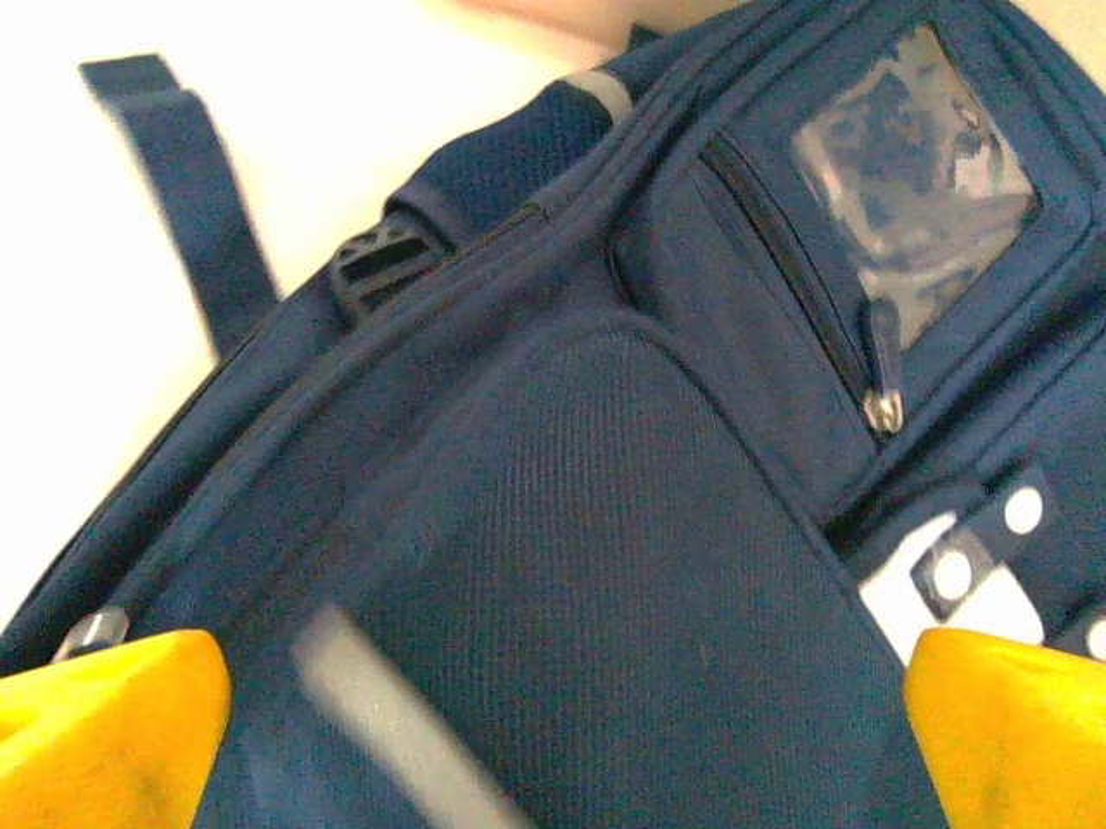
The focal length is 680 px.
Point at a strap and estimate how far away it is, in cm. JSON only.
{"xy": [166, 121], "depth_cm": 21.4}
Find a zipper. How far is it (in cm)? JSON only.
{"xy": [873, 384], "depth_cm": 20.5}
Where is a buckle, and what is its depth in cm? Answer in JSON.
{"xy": [386, 258], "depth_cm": 16.5}
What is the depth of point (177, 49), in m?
0.232
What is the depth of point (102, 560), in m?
0.131
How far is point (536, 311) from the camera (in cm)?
16.6
